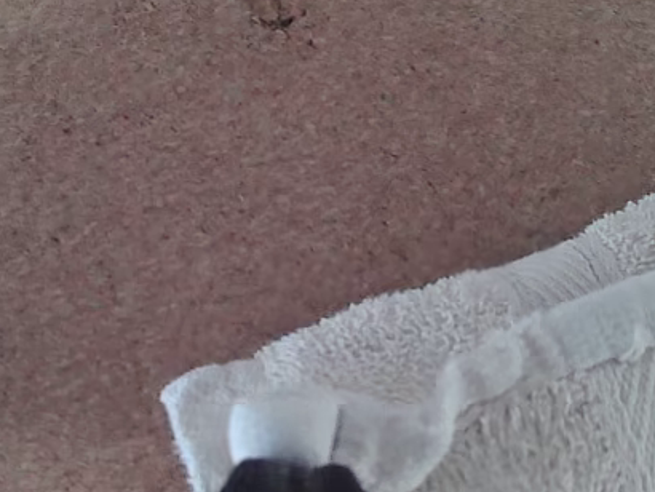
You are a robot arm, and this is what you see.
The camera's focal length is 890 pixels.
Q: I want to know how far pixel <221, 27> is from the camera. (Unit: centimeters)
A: 17.3 centimeters.
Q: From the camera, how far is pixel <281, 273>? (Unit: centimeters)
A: 17.5 centimeters.
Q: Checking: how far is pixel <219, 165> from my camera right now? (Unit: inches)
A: 6.8 inches.
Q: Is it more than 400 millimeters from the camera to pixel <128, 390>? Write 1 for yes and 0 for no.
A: 0
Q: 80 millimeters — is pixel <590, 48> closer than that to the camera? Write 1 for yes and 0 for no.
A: 0
